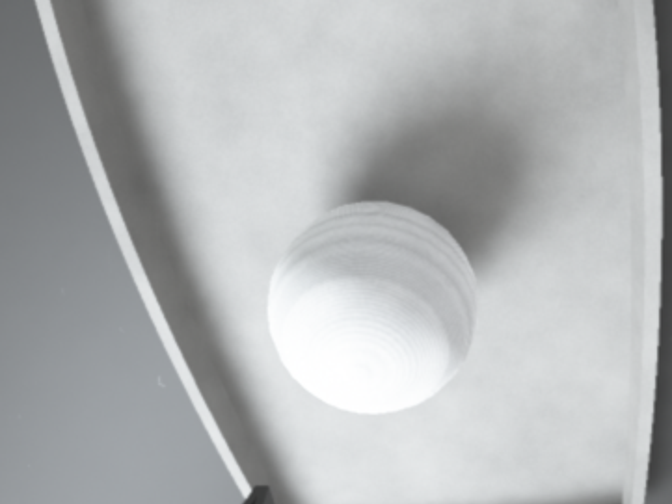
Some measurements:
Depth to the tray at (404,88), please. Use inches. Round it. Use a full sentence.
The distance from the camera to the tray at (404,88) is 6 in.
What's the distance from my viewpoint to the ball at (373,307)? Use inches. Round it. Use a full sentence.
The picture puts the ball at (373,307) at a depth of 5 in.
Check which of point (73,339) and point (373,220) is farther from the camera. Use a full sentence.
Out of point (73,339) and point (373,220), the one further from the camera is point (73,339).
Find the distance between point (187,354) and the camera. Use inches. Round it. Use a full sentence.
Relative to the camera, point (187,354) sits at a depth of 8 in.
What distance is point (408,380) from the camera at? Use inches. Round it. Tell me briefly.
Judging by eye, point (408,380) is 5 in from the camera.
